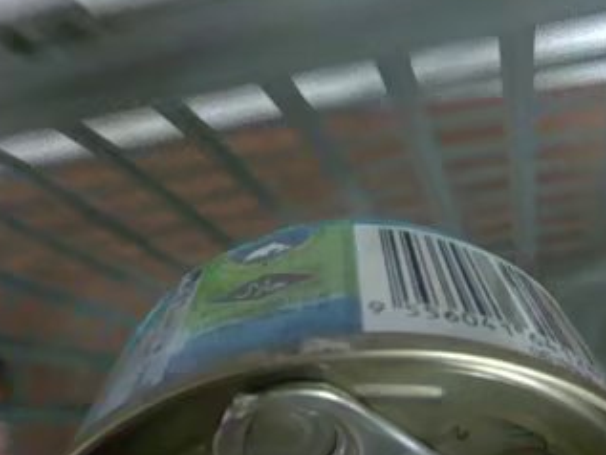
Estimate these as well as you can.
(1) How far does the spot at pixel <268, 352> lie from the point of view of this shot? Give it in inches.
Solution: 2.5 in
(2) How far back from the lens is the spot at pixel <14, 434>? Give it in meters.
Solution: 0.325 m
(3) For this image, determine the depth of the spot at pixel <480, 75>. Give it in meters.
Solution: 0.192 m
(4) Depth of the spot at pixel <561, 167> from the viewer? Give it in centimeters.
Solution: 24.6 cm
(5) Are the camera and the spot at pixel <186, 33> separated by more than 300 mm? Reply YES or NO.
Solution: NO
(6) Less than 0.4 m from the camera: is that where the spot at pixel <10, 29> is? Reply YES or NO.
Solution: YES
